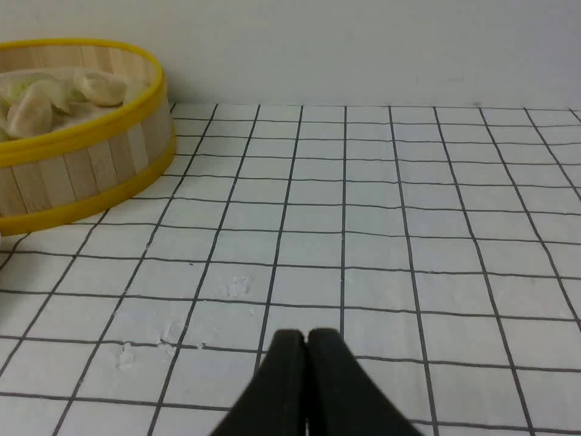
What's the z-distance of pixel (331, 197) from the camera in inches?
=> 17.8
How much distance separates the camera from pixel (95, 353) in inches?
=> 12.5
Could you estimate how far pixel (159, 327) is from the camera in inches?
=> 13.1
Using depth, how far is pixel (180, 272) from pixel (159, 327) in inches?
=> 2.1
